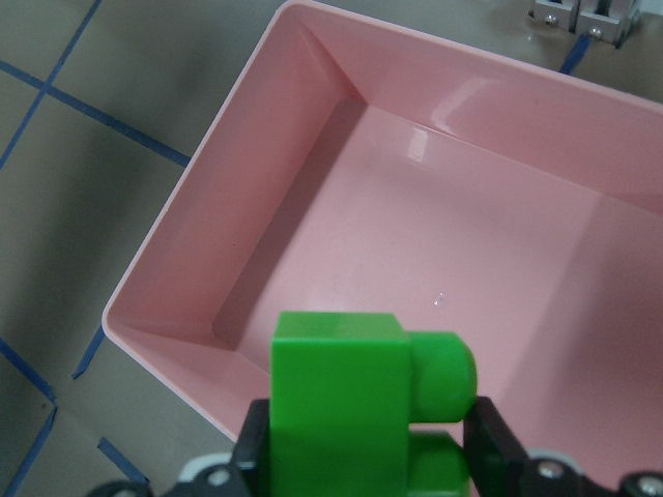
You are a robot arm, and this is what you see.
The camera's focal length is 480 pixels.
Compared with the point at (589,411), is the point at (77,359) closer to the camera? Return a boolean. false
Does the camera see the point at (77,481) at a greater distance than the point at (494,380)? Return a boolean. true
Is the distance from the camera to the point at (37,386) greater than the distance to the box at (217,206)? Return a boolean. true
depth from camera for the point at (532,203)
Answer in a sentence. The point at (532,203) sits about 32.7 cm away.
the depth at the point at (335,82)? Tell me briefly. 37.3 cm.
